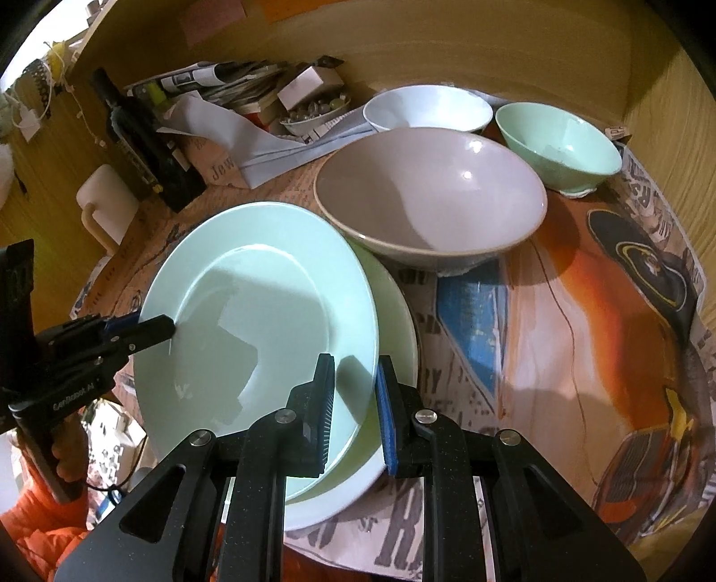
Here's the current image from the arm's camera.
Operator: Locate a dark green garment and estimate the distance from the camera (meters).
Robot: I can't tell, because I don't see any dark green garment.
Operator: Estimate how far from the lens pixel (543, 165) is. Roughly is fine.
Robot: 0.18 meters
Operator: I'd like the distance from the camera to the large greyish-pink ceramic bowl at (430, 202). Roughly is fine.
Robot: 0.22 meters
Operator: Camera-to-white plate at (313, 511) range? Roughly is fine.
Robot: 0.10 meters
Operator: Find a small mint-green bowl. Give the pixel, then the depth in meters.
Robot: (560, 143), 0.22 meters
